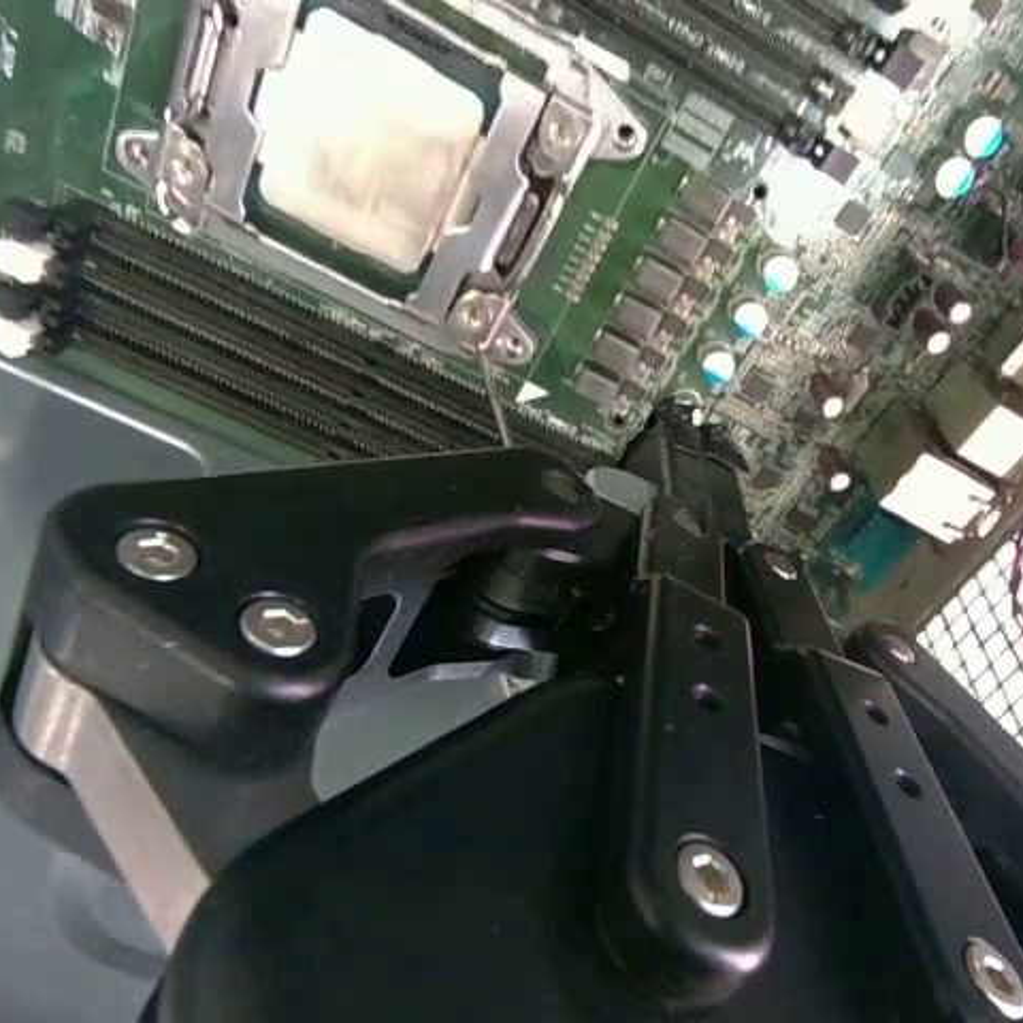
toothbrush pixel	not in frame
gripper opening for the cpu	4 cm
